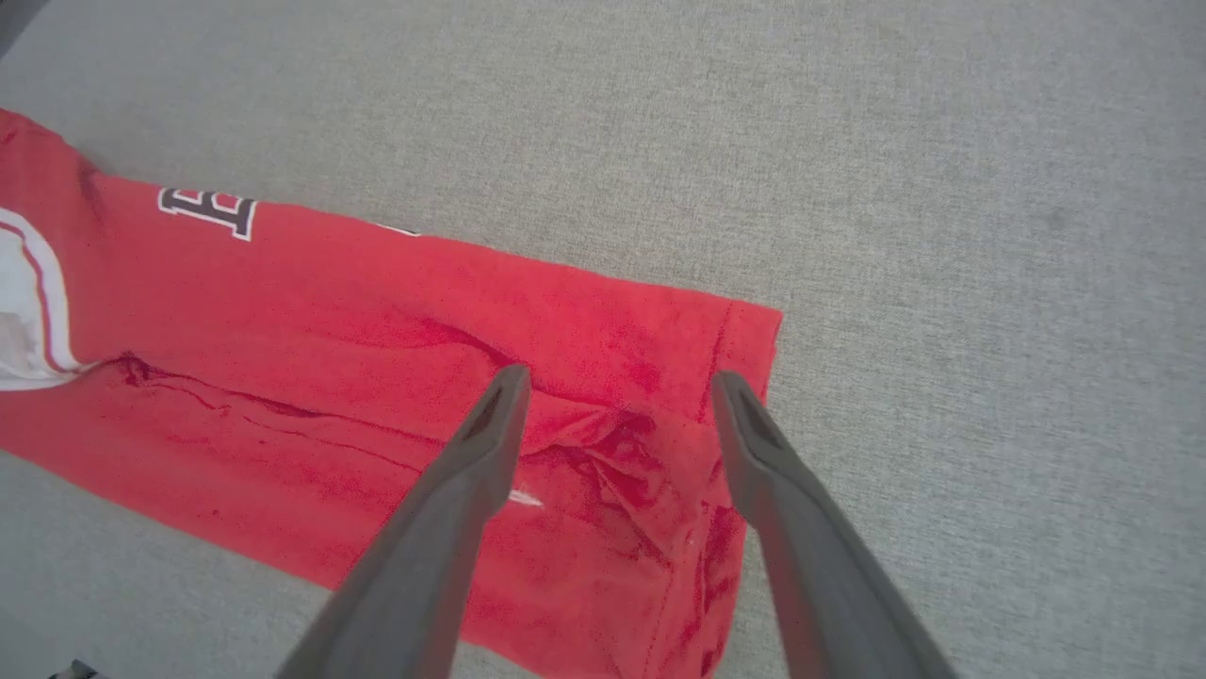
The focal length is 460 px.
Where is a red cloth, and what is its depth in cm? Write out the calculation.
Location: (295, 336)
Edge pixels: (310, 580), (400, 231)
Apparent size = sqrt((400 - 310)**2 + (580 - 231)**2) = 360 px
Real size ~ 13.6 cm
Depth = focal length * real size / apparent size = 460 * 13.6 / 360 = 17.4 cm
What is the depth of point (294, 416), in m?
0.185
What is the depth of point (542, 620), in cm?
14.7
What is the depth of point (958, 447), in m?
0.148
